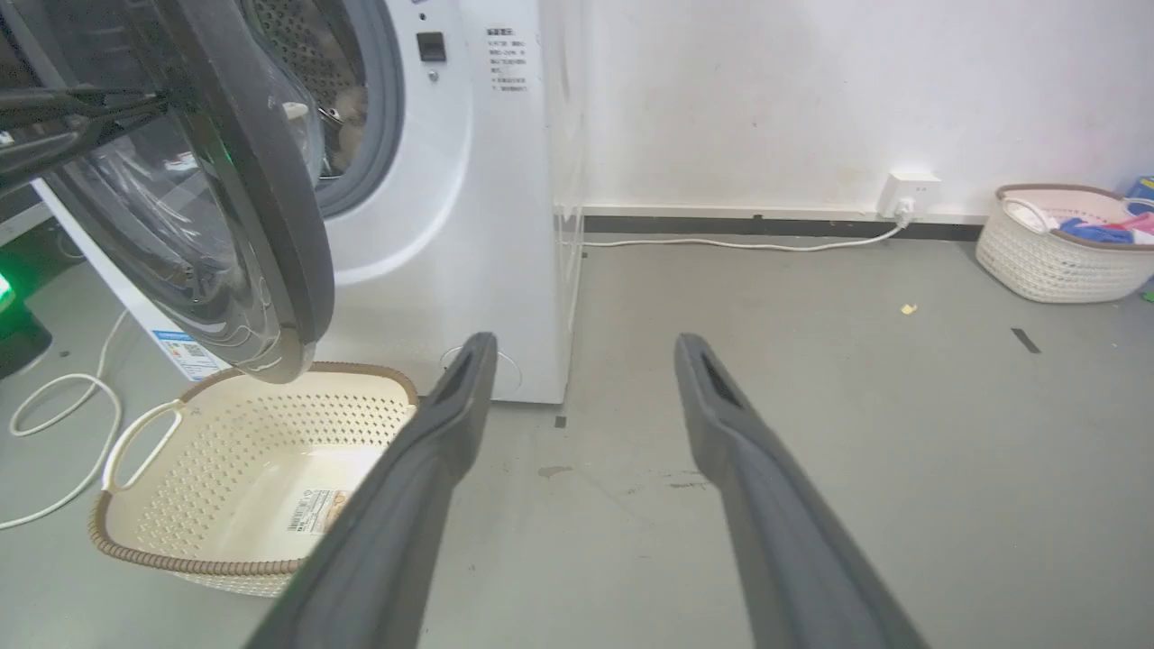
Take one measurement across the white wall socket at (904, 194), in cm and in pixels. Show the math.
Real size ≈ 11.2 cm
Endpoints: (882, 193), (936, 197)
Size in pixels = √((936 - 882)² + (197 - 193)²) = 54 px
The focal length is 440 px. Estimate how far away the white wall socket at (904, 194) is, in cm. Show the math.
Distance from the camera = focal length · real size / size in pixels = 440 · 11.2 / 54 = 91.3 cm
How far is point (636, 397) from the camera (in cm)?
69.5
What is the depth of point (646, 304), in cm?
86.2
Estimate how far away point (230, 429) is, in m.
0.564
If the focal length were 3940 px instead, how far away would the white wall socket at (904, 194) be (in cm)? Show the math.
Distance from the camera = focal length · real size / size in pixels = 3940 · 11.2 / 54 = 817.2 cm
